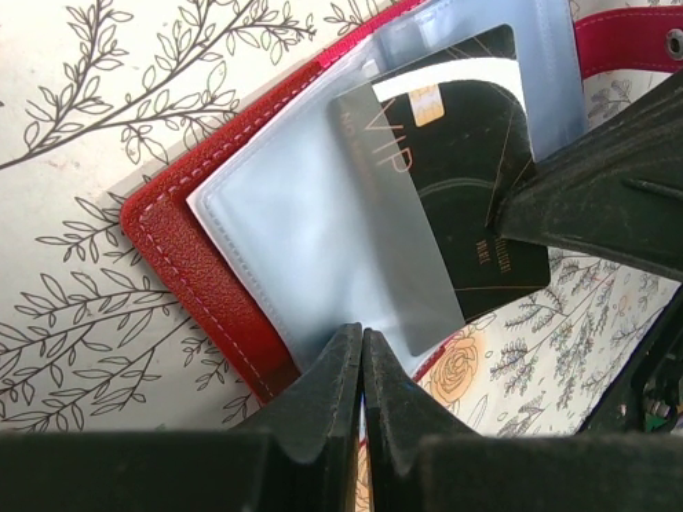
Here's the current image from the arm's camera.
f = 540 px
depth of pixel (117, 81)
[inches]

About 4.1 inches.

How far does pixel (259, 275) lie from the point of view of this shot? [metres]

About 0.125 metres.

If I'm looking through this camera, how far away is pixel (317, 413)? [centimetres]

About 8.5 centimetres.

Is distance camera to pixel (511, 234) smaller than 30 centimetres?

Yes.

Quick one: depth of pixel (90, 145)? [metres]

About 0.102 metres.

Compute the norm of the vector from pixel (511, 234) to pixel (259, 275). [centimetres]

About 7.8 centimetres.

